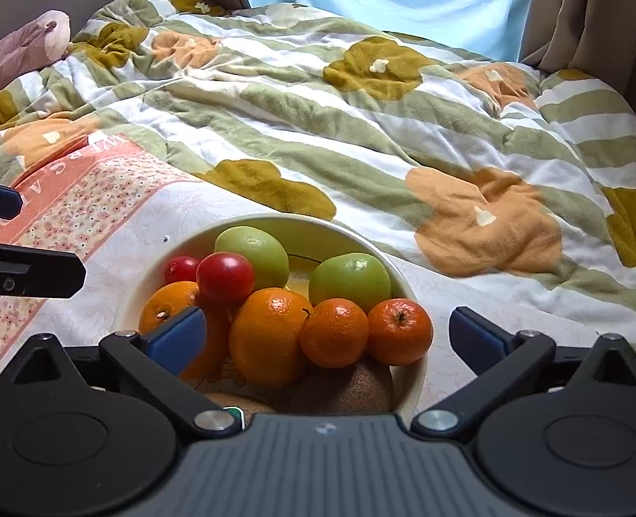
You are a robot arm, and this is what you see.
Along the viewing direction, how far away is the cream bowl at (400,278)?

24.8 centimetres

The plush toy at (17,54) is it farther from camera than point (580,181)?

Yep

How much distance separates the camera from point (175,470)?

4.7 centimetres

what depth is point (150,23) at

103.4 centimetres

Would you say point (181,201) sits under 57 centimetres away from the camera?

Yep

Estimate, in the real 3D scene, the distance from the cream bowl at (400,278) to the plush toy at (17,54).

122.3 centimetres

